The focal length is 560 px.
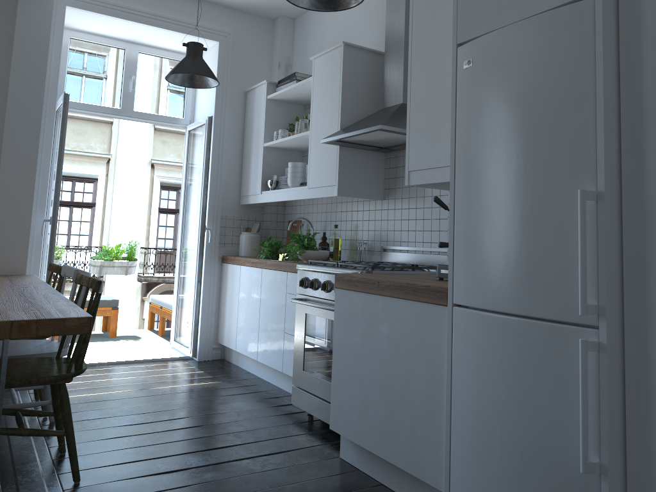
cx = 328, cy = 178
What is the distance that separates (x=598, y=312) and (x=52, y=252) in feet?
12.3

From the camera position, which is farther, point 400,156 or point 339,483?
point 400,156

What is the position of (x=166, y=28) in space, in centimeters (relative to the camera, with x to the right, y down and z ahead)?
(-136, -127, 476)

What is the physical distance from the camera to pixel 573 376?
5.39 feet

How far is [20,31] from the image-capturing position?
4012mm

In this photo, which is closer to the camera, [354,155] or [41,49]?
[354,155]

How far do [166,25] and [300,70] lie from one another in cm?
121

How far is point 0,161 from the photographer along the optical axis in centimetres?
389

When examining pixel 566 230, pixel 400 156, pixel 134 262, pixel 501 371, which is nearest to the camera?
pixel 566 230

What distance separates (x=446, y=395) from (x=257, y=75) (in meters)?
3.76

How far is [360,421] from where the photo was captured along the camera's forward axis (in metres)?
2.50

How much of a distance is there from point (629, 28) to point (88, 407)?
3.36 metres

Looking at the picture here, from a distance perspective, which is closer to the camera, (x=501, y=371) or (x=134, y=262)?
(x=501, y=371)

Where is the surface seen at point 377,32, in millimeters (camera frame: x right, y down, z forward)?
(364, -1072, 4133)

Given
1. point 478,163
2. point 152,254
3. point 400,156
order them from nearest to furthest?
point 478,163, point 400,156, point 152,254

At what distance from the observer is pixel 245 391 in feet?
12.5

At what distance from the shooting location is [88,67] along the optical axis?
26963 mm

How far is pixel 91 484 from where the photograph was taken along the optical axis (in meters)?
2.31

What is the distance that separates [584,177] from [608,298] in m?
0.35

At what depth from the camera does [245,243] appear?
4830mm

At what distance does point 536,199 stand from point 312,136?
239cm

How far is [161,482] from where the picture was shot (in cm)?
236

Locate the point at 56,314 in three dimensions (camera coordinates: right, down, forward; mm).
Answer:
(-1007, 505, 2093)
